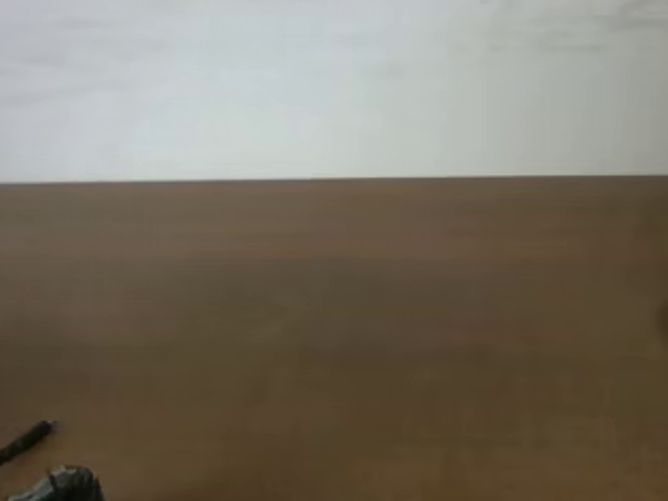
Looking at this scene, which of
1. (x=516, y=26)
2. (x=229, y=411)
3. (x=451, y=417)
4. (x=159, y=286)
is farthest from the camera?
(x=516, y=26)

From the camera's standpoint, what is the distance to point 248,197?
63.0 cm

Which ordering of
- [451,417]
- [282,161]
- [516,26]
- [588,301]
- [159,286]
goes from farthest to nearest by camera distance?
[282,161], [516,26], [159,286], [588,301], [451,417]

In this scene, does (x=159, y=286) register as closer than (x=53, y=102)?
Yes

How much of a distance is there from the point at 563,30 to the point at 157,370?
0.400 meters

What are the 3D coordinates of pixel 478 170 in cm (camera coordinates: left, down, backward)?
(-13.2, -7.3, -61.2)

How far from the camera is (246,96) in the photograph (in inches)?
24.61

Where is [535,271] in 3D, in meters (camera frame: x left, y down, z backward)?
(-0.141, 0.015, -0.465)

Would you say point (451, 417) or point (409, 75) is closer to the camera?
point (451, 417)

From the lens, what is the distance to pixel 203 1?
592 millimetres

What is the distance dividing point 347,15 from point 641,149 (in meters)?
0.277

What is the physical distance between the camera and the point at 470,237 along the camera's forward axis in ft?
1.705

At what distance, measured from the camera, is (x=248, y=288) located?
0.491 m

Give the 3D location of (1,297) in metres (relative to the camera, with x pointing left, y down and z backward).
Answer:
(0.230, 0.033, -0.521)

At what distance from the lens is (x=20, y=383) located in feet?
1.400

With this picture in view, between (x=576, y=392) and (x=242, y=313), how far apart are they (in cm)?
22.1

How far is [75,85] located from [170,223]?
0.537ft

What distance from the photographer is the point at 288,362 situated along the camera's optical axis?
411 millimetres

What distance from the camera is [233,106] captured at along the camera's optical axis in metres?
0.632

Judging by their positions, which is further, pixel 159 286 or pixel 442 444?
pixel 159 286

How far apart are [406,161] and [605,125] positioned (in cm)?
17.8

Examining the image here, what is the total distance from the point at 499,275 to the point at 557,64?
0.207 metres

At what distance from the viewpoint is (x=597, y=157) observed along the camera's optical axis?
1.912ft
